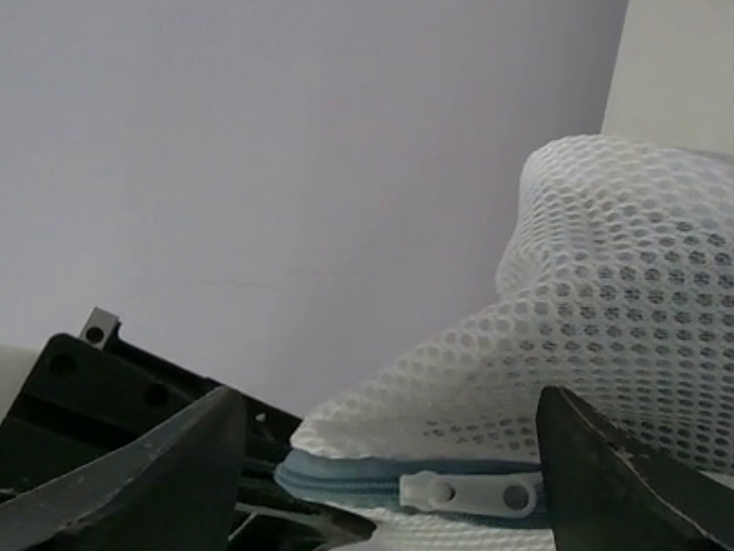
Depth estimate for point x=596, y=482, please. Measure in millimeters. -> 101
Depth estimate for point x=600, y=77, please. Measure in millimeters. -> 728
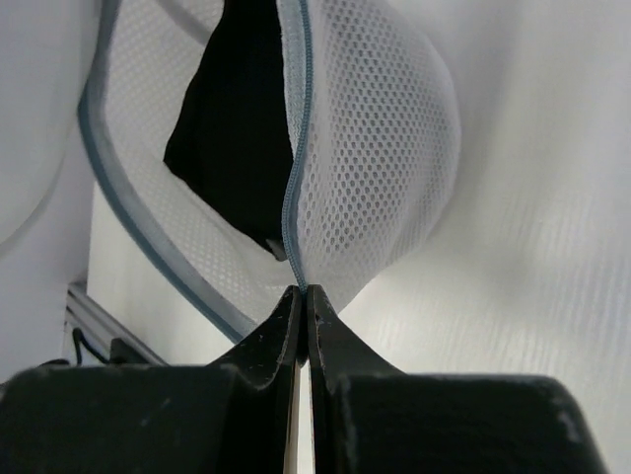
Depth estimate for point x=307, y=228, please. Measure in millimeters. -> 141
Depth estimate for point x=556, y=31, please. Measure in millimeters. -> 193
